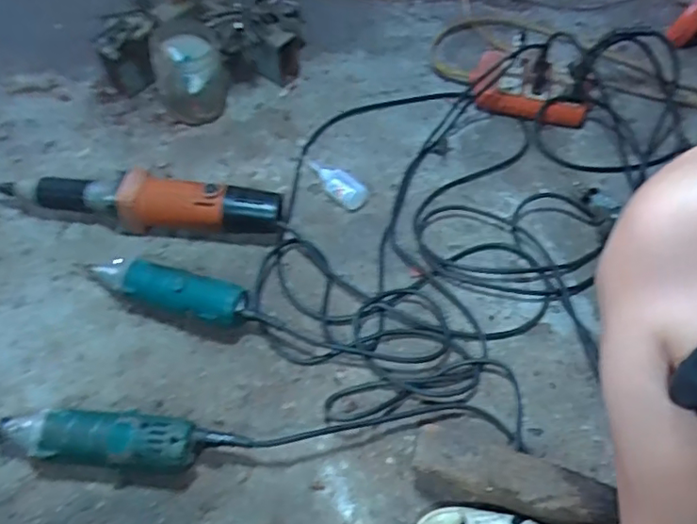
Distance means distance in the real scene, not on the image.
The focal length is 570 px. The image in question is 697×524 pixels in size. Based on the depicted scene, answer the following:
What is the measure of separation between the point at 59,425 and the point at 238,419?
0.565ft

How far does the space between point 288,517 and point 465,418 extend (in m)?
0.208

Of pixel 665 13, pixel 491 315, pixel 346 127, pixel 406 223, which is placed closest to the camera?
pixel 491 315

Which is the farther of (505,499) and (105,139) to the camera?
(105,139)

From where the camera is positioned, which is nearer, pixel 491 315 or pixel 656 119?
pixel 491 315

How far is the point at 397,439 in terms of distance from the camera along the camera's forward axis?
1.977 ft

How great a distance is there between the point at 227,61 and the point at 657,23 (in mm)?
729

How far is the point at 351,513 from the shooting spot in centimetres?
56.6

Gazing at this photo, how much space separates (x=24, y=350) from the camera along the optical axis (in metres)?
0.655

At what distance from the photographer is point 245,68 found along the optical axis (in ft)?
2.929

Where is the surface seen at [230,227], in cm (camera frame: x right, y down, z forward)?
(-15.4, -4.5, 74.4)

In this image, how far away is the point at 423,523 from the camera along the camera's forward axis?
54.3 centimetres

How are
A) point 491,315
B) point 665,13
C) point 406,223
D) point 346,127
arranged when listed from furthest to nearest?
point 665,13 > point 346,127 > point 406,223 > point 491,315

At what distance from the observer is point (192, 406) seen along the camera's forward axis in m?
0.611

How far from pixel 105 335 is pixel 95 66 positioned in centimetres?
52.9

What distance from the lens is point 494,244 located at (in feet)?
2.442

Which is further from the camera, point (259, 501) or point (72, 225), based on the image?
point (72, 225)

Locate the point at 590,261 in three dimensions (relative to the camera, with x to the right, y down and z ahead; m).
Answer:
(0.307, -0.001, 0.727)

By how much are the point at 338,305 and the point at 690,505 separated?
0.436 m

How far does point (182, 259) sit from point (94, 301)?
0.375ft

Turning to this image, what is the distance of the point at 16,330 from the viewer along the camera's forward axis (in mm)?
670

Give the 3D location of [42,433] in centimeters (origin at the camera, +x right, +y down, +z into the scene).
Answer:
(-29.2, 16.3, 54.7)

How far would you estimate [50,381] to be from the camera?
2.066 feet
